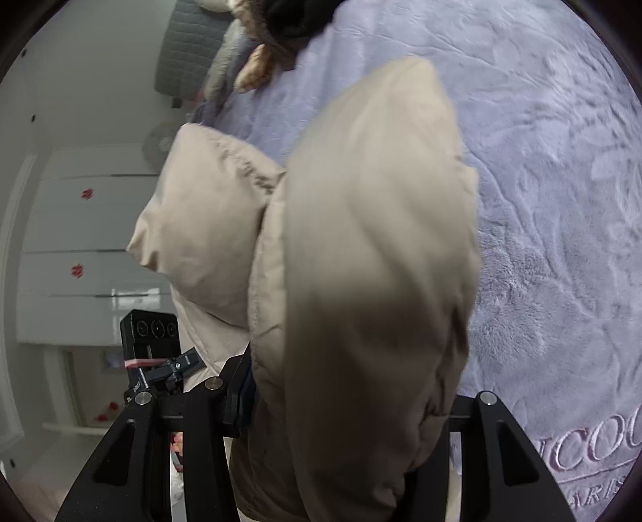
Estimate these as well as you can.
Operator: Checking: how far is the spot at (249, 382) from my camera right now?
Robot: ~82 millimeters
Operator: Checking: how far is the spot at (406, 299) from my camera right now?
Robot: ~51 millimeters
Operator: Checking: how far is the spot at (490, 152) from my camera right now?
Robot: ~91 millimeters
